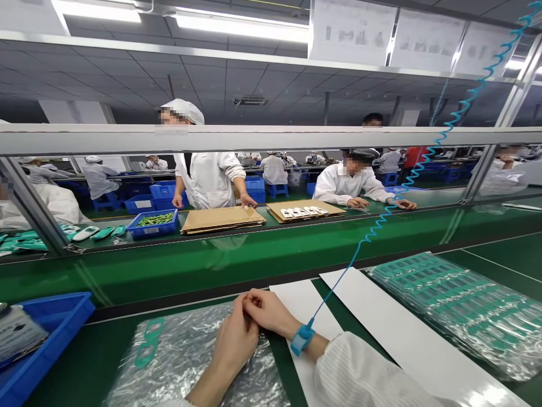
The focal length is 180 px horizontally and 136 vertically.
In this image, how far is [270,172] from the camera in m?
3.56

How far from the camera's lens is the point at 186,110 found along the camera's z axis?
96.7cm

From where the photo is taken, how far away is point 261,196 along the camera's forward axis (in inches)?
138.16

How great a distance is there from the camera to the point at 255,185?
312.9 cm

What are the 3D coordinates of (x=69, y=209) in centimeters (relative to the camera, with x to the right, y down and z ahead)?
(-115.2, 4.2, 98.5)

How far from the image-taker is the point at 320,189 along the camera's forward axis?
4.364ft

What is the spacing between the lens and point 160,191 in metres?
3.17

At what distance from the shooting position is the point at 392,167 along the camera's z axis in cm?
457.0

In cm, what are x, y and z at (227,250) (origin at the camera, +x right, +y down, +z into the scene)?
(-37.2, 52.7, 149.8)

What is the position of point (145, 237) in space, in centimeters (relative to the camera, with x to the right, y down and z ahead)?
(-56.7, 20.2, 79.0)

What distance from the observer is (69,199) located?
103.4cm

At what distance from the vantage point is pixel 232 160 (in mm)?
1122
